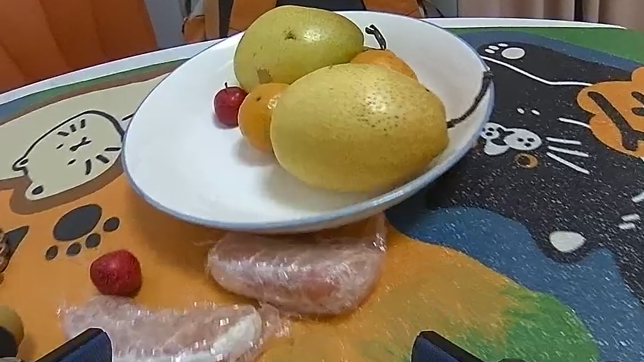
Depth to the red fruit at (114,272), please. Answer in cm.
22 centimeters

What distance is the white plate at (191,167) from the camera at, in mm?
265 millimeters

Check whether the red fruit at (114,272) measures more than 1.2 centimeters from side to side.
yes

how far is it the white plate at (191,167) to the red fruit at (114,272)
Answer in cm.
8 centimeters

